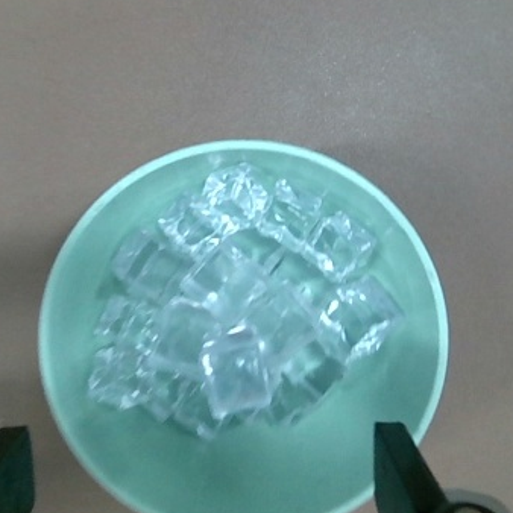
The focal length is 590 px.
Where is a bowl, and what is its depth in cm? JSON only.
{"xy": [263, 481], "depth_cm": 21.2}
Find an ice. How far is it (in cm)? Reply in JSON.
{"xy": [340, 246], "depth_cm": 21.2}
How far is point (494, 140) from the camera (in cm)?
23.7
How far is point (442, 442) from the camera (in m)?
0.248
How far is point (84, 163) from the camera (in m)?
0.240
